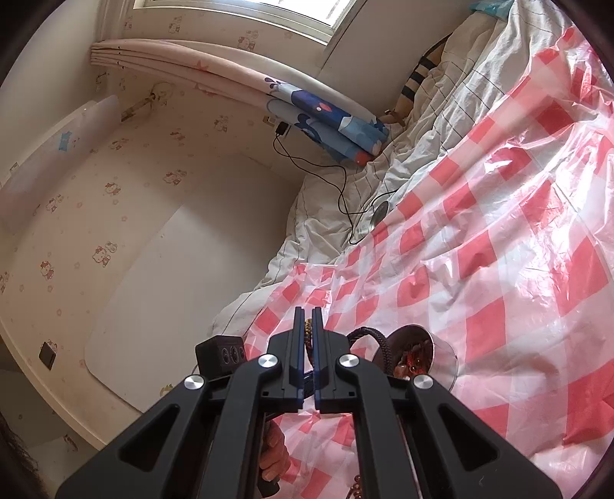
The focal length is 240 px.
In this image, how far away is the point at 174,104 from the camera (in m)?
1.054

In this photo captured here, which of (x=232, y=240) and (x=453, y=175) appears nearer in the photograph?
(x=453, y=175)

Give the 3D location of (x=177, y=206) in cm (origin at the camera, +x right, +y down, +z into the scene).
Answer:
(-60.9, -23.7, 95.3)

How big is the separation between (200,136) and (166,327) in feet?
3.638

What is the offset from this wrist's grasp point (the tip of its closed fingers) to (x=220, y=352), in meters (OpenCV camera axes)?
(-0.090, 0.059, 0.084)

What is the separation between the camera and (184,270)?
852mm

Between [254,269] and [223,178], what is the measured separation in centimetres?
52.6

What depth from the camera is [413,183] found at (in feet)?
1.645

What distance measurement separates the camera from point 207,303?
0.838m

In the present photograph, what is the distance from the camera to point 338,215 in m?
0.830

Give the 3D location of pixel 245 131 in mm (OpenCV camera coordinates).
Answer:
(-349, -693, 1125)

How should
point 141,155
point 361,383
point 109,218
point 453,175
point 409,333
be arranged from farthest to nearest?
1. point 141,155
2. point 109,218
3. point 453,175
4. point 409,333
5. point 361,383

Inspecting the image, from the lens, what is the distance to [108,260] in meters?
0.715

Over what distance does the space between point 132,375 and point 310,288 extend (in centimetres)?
71.9

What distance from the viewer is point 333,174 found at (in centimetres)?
86.4

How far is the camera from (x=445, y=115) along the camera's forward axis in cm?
43.4

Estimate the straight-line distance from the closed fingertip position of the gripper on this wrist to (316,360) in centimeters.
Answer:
4.8

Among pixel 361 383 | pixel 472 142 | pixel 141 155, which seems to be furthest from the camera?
pixel 141 155

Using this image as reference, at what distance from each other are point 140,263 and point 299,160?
2.681ft

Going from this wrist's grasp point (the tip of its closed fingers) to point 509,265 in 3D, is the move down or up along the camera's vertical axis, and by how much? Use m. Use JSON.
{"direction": "up", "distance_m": 0.028}

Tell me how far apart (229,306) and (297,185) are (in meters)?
0.876

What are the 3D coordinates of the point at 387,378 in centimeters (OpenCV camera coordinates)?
(2.6, 4.0, 6.8)

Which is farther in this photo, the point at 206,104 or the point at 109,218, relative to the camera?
the point at 206,104

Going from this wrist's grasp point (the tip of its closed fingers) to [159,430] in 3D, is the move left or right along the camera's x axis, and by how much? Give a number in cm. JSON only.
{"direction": "left", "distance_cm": 4.5}

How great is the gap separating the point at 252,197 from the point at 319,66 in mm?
709

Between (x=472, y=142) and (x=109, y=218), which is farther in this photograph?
(x=109, y=218)

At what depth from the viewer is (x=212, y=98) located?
1.002 m
